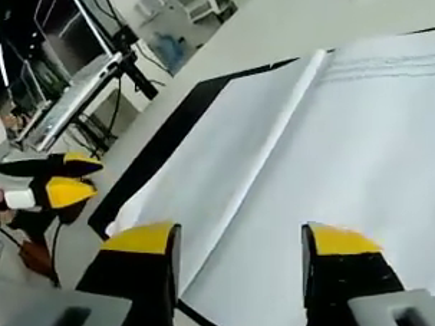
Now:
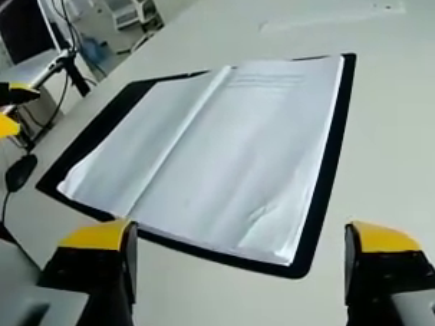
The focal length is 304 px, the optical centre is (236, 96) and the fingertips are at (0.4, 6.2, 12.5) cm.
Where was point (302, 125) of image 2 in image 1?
out of view
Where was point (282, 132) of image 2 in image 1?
[431, 136]
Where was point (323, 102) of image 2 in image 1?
out of view
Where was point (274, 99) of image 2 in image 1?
[407, 91]
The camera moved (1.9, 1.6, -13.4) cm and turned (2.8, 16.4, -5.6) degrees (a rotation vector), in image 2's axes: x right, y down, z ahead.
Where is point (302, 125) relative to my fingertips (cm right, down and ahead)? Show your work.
Same point in image 1: out of view, so can't triangulate
Estimated depth ~ 31.8 cm
Right of the camera = (x - centre x) * depth / focal length = (302 - 236) * 31.8 / 304 = 6.9 cm
Down from the camera = (y - centre y) * depth / focal length = (125 - 96) * 31.8 / 304 = 3.0 cm
From the fingertips = (right, down, depth) - fingertips = (6.9, 3.0, 31.8) - (0.4, 6.2, 12.5) = (6.5, -3.2, 19.3) cm
Between the fingers? no
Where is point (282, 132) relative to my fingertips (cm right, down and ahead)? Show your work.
Same point in image 1: (431, 136)
Lens distortion: too large to triangulate
Estimated depth ~ 32.0 cm
Right of the camera = (x - centre x) * depth / focal length = (282 - 236) * 32.0 / 304 = 4.8 cm
Down from the camera = (y - centre y) * depth / focal length = (132 - 96) * 32.0 / 304 = 3.8 cm
From the fingertips = (right, down, depth) - fingertips = (4.8, 3.8, 32.0) - (0.4, 6.2, 12.5) = (4.4, -2.4, 19.5) cm
Between the fingers? no
